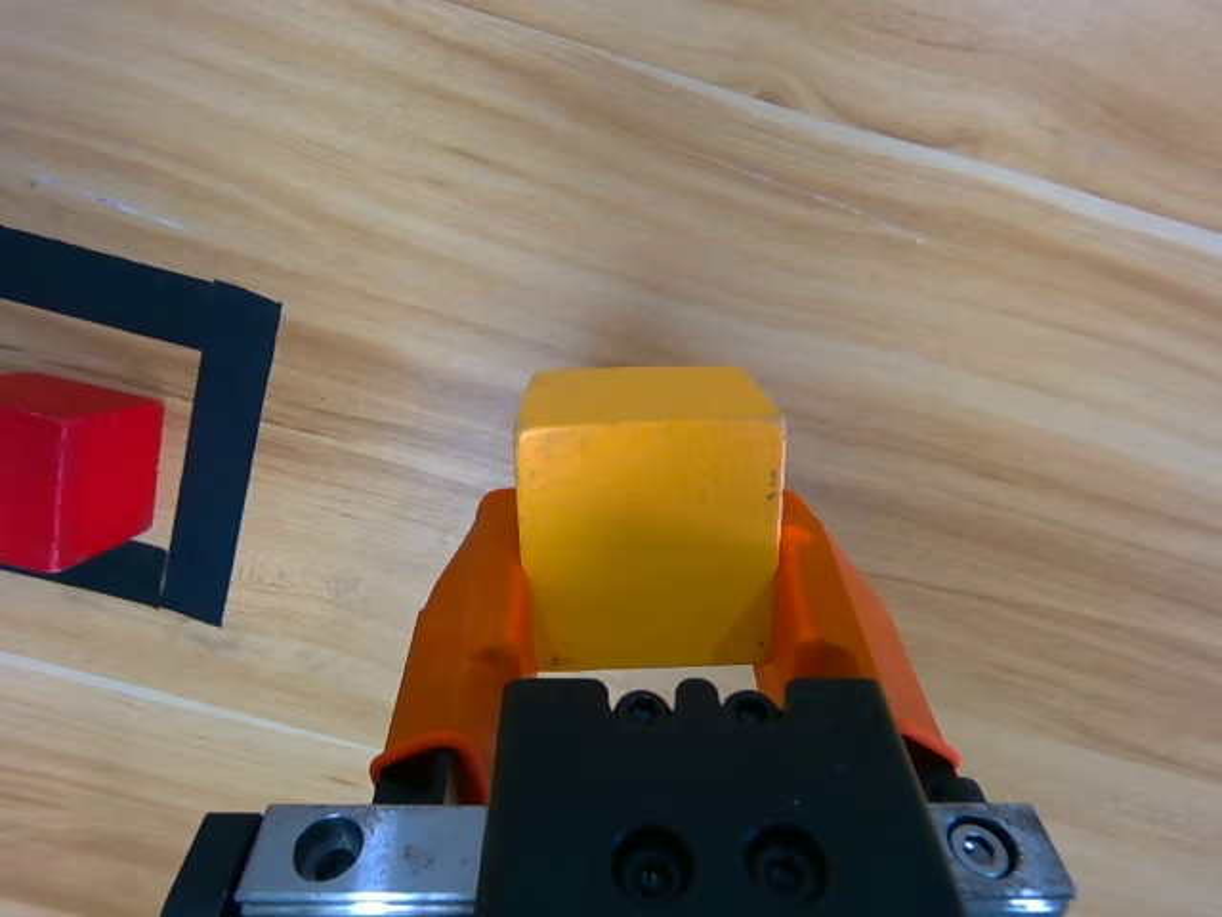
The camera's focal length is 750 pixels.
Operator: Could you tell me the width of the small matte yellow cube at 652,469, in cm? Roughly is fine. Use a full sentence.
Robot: The small matte yellow cube at 652,469 is approximately 4 centimeters in width.
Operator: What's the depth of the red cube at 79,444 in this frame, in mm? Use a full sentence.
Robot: In camera coordinates, the red cube at 79,444 has a depth of 185 millimeters.
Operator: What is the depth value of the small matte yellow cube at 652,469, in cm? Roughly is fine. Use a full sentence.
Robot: The small matte yellow cube at 652,469 appears at a camera distance of 11 centimeters.
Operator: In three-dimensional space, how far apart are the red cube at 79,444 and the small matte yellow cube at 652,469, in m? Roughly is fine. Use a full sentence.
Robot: The segment joining the red cube at 79,444 and the small matte yellow cube at 652,469 has a length of 0.16 meters.
